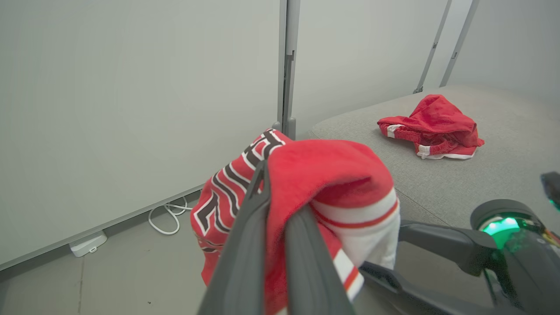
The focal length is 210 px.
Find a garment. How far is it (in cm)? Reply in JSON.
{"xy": [442, 132], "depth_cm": 42.1}
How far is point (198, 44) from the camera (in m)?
0.572
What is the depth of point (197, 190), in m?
0.799
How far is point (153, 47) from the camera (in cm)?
51.6
